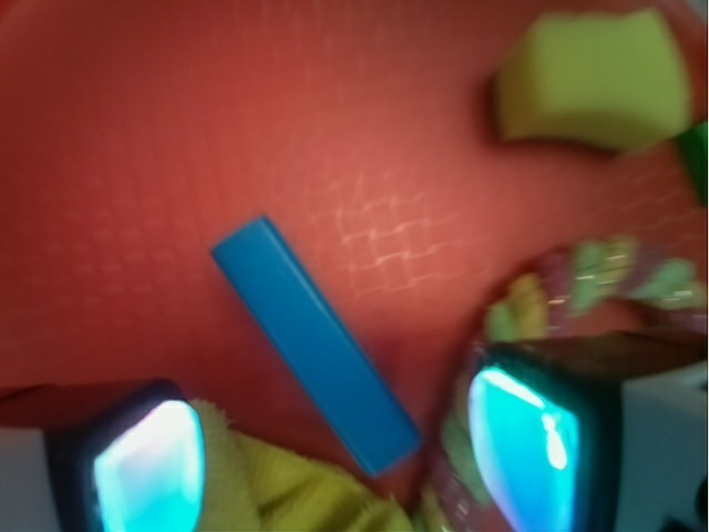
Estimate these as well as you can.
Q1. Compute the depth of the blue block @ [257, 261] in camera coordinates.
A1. About 9.5 centimetres

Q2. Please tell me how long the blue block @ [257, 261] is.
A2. About 7.5 centimetres

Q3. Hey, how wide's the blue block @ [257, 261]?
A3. About 1.8 centimetres

